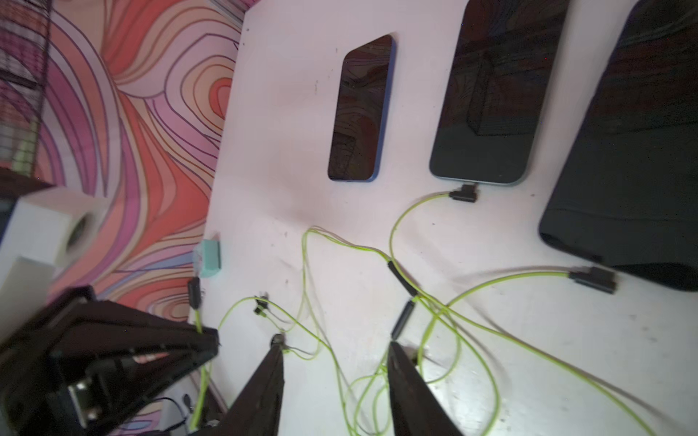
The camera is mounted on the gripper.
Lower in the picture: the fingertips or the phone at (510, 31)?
the fingertips
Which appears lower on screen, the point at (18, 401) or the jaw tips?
the point at (18, 401)
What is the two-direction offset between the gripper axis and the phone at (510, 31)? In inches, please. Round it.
right 5 inches / up 5 inches
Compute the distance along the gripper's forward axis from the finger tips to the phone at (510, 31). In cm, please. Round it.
17 centimetres
